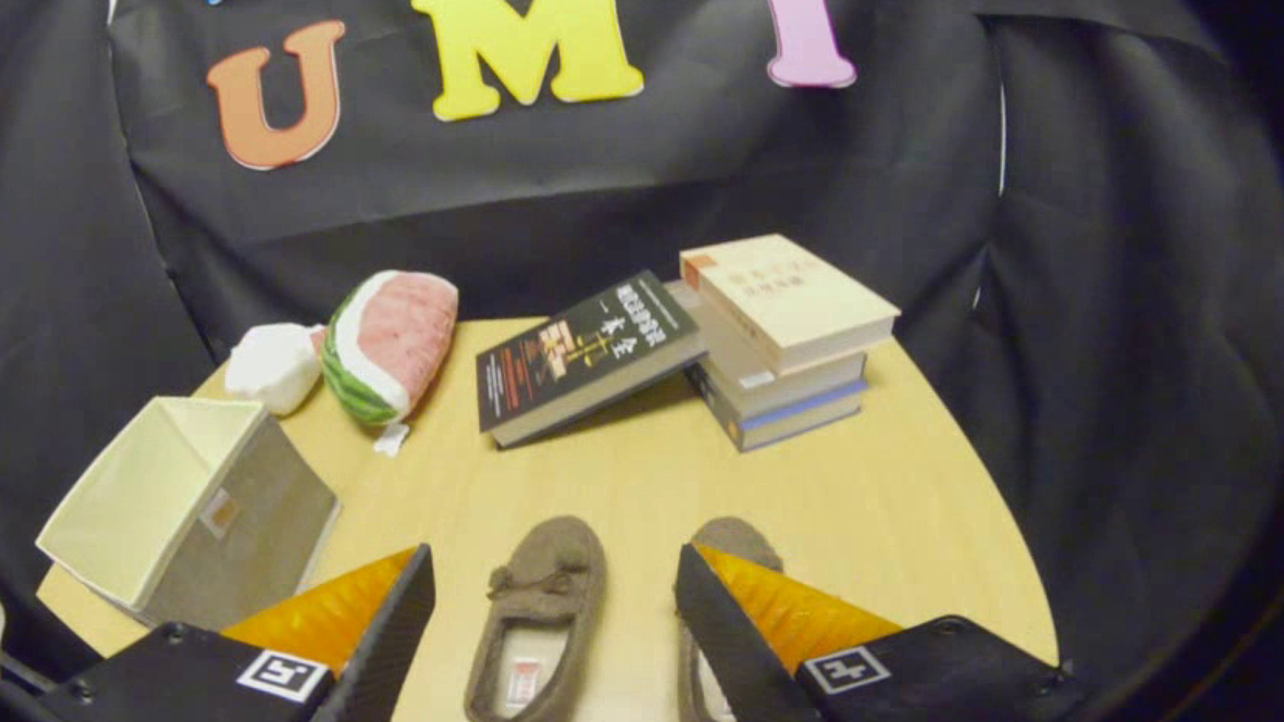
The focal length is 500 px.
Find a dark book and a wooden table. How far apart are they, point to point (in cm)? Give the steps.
Dark book: at (586, 355), depth ≈ 54.9 cm
Wooden table: at (897, 496), depth ≈ 37.2 cm
Offset in the image plane ≈ 32.7 cm
Depth offset = 54.9 − 37.2 = 17.7 cm
Total distance = √(offset in the image plane² + depth offset²) = √(32.7² + 17.7²) = 37.2 cm
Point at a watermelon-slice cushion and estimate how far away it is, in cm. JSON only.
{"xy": [391, 343], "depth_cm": 58.9}
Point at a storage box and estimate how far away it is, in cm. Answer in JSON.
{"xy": [193, 510], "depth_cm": 27.5}
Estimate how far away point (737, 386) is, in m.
0.465
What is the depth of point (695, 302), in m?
0.613
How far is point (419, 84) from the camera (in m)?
0.730
